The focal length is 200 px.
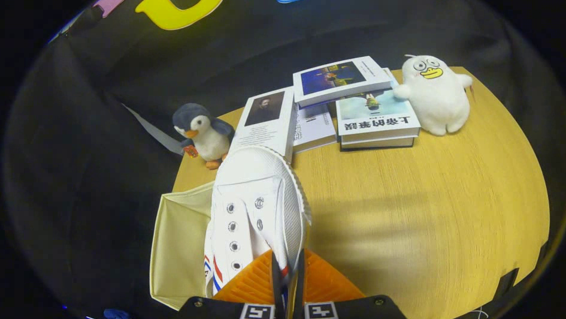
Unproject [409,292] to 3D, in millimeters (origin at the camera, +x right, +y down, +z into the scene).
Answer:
(222, 260, 208)

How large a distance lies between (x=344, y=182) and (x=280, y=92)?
0.382 m

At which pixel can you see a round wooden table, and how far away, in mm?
(427,216), 274 mm

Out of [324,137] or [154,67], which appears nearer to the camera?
[324,137]

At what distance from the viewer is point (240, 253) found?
126 millimetres

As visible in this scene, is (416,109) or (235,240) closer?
(235,240)

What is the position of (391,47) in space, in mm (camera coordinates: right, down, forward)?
(373, -469, 505)

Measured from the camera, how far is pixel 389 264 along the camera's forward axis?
0.854 feet

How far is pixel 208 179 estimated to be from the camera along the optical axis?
1.960 feet

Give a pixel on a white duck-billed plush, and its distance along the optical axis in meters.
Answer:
(436, 95), 0.283 meters

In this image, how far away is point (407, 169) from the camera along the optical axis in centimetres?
34.2

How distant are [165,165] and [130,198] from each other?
1.074 feet

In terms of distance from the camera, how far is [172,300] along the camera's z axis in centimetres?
24.4

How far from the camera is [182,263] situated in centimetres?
33.9

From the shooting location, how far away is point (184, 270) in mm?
335

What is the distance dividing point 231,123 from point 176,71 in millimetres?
371

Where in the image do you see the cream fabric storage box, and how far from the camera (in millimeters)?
[178, 246], 351 millimeters

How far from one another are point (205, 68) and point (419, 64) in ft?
2.359

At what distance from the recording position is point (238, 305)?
0.061 metres

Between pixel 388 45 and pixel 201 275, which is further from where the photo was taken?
pixel 388 45

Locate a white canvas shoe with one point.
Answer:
(253, 210)
